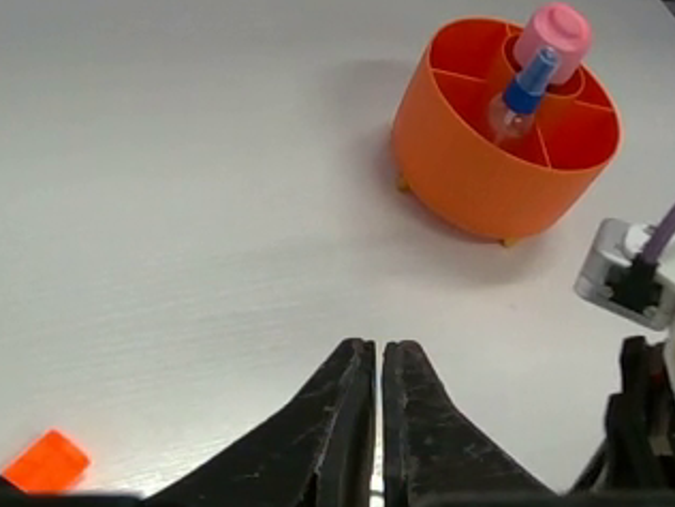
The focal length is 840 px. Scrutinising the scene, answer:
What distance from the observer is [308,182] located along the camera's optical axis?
57.8cm

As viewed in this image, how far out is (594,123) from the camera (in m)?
0.586

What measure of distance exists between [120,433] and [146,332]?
61 millimetres

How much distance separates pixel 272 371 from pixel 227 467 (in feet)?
1.297

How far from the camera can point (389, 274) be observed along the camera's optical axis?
0.553 m

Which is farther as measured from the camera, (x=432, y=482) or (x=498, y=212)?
(x=498, y=212)

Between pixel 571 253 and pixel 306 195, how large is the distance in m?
0.208

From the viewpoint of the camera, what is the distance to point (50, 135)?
532mm

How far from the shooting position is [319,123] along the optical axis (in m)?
0.617

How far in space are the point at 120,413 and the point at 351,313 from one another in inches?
6.05

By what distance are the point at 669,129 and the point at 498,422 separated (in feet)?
1.335

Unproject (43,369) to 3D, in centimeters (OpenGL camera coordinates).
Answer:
(-14.9, -5.9, -44.0)

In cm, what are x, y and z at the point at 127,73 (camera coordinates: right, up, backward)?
(-14.2, 12.2, -58.4)

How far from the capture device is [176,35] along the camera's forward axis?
0.625 metres

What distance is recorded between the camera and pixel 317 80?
2.121ft

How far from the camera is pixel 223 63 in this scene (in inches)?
24.54

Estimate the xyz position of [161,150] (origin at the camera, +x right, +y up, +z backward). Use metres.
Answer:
(-0.113, 0.066, -0.553)

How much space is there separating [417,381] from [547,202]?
0.457 m

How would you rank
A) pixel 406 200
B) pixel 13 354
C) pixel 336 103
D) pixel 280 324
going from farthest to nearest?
pixel 336 103
pixel 406 200
pixel 280 324
pixel 13 354

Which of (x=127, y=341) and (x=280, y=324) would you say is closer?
(x=127, y=341)

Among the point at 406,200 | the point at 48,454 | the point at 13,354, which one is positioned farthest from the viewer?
the point at 406,200

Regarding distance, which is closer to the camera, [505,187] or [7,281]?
[7,281]

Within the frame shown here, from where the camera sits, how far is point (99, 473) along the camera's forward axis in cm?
41.6
